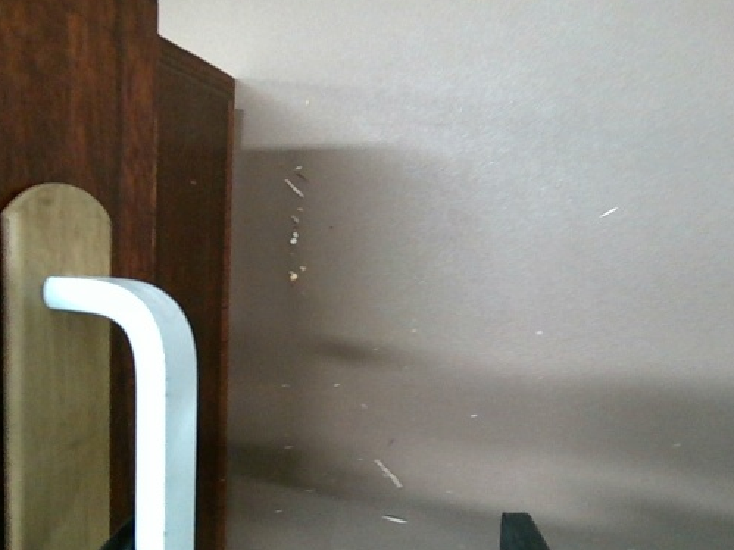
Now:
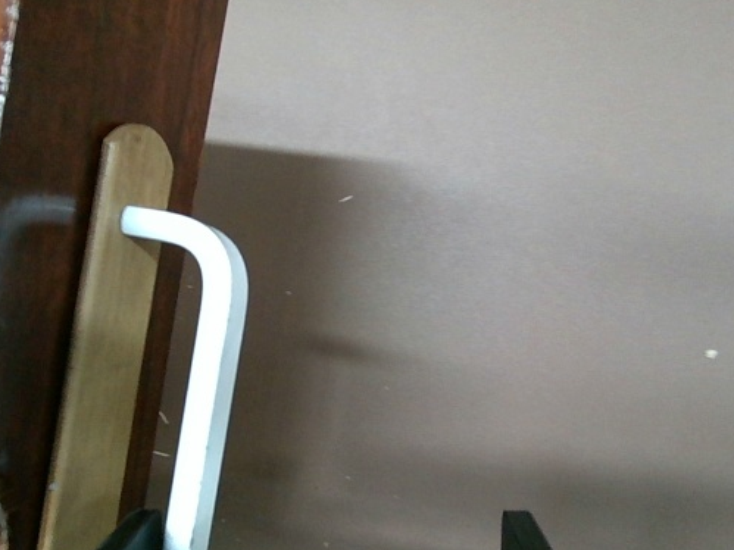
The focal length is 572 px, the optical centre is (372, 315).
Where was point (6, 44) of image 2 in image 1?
moved
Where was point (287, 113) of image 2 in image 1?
[520, 108]
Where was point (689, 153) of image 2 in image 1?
out of view
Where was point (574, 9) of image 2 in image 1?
out of view
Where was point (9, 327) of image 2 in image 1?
moved
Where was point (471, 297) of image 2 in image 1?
out of view
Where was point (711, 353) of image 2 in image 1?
out of view
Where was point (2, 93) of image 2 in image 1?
moved
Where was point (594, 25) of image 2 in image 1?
out of view
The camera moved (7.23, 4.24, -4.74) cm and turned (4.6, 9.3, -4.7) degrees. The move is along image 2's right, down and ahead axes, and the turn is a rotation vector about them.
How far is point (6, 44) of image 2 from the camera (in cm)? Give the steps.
Match in image 1: it moved, so can't triangulate
Depth by eye ≈ 10.8 cm
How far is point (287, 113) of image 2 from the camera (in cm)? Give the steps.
Match in image 1: (520, 108)
Lens distortion: small
Corrected for the turn = (520, 108) rotated by (-4.6, -9.3, 4.7) degrees = (435, 172)
Disparity in x = 435 − 287 = 148 px
Pixels from centre = 435 − 372 = 63 px
Depth = (focal length × move right − pixels from centre × move ahead) ÷ disparity = (572 × 7.23 − 63 × (-4.74)) ÷ 148 = (4135.56 − (-298.62)) ÷ 148 = 4434.18 ÷ 148 = 30.0 cm
